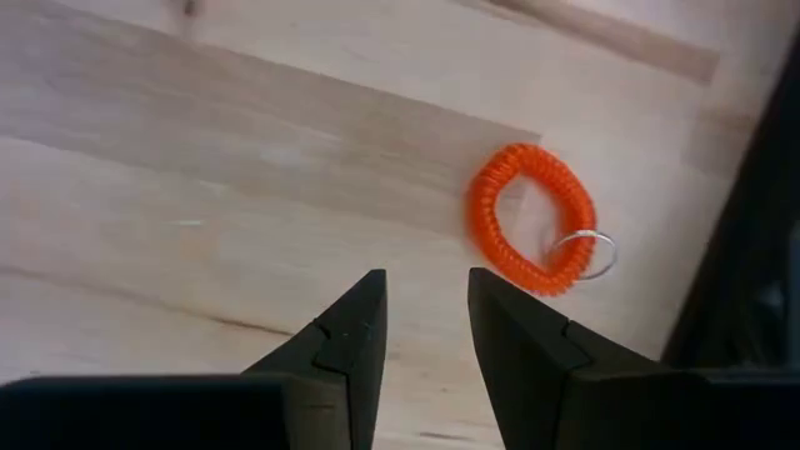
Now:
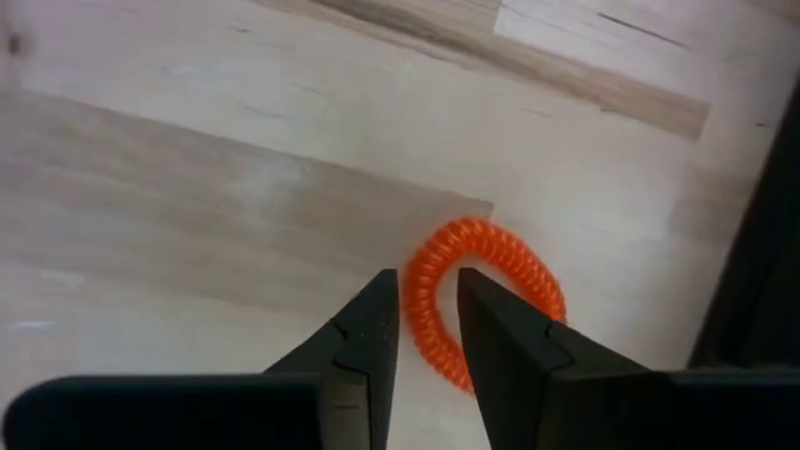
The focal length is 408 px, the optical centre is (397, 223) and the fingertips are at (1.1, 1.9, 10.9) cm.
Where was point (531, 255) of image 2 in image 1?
[571, 172]
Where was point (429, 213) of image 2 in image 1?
[490, 139]
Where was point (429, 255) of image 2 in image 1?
[492, 170]
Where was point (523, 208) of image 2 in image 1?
[564, 137]
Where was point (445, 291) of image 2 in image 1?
[502, 205]
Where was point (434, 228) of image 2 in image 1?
[495, 149]
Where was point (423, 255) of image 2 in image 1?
[487, 170]
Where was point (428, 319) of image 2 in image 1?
[488, 223]
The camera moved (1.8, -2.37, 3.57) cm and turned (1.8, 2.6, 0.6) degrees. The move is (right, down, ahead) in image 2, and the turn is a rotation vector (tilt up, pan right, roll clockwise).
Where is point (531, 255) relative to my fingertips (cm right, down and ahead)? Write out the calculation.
Same point in image 1: (571, 172)
Lens distortion: small
Corrected for the turn = (571, 172) rotated by (-1.8, -2.6, -0.6) degrees = (549, 184)
Parallax in y = 184 - 255 = -71 px
Pixels from centre = 184 - 223 = -39 px
Depth = (focal length × move down - pixels from centre × move ahead) / parallax = (408 × (-2.37) - (-39) × 3.57) / (-71) = (-966.96 - (-139.23)) / (-71) = -827.73 / (-71) = 11.7 cm
Right of the camera = (x - centre x) × depth / focal length = (531 - 397) × 11.7 / 408 = 3.8 cm
Down from the camera = (y - centre y) × depth / focal length = (255 - 223) × 11.7 / 408 = 0.9 cm
From the fingertips = (right, down, depth) - fingertips = (3.8, 0.9, 11.7) - (1.1, 1.9, 10.9) = (2.7, -1.0, 0.8) cm
Is that point where the fingertips would close? maybe
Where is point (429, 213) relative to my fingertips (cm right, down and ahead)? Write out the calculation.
Same point in image 1: (490, 139)
Lens distortion: small
Corrected for the turn = (490, 139) rotated by (-1.8, -2.6, -0.6) degrees = (469, 152)
Parallax in y = 152 - 213 = -61 px
Pixels from centre = 152 - 223 = -71 px
Depth = (focal length × move down - pixels from centre × move ahead) / parallax = (408 × (-2.37) - (-71) × 3.57) / (-61) = (-966.96 - (-253.47)) / (-61) = -713.49 / (-61) = 11.7 cm
Right of the camera = (x - centre x) × depth / focal length = (429 - 397) × 11.7 / 408 = 0.9 cm
Down from the camera = (y - centre y) × depth / focal length = (213 - 223) × 11.7 / 408 = -0.3 cm
From the fingertips = (right, down, depth) - fingertips = (0.9, -0.3, 11.7) - (1.1, 1.9, 10.9) = (-0.2, -2.2, 0.8) cm
Is that point where the fingertips would close? maybe
